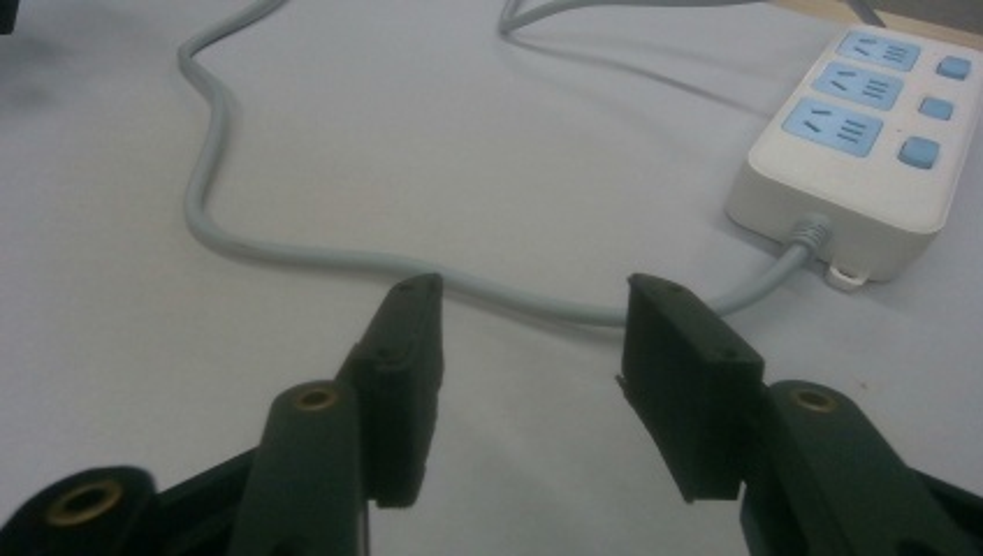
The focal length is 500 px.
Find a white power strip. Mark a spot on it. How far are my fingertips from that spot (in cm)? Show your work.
Where the fingertips would meet: pixel (530, 316), depth ≈ 11.2 cm
White power strip: pixel (861, 147), depth ≈ 20.4 cm
Ahead = object depth − fingertip depth = 20.4 − 11.2 = 9.2 cm
Right of the fingertips ≈ 14.3 cm
Down from the fingertips ≈ -6.2 cm
Straight-line distance = √(ahead² + right² + down²) = √(9.2² + 14.3² + (-6.2)²) = 18.1 cm
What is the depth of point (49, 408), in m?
0.167
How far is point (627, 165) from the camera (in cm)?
24.5
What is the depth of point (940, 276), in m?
0.200
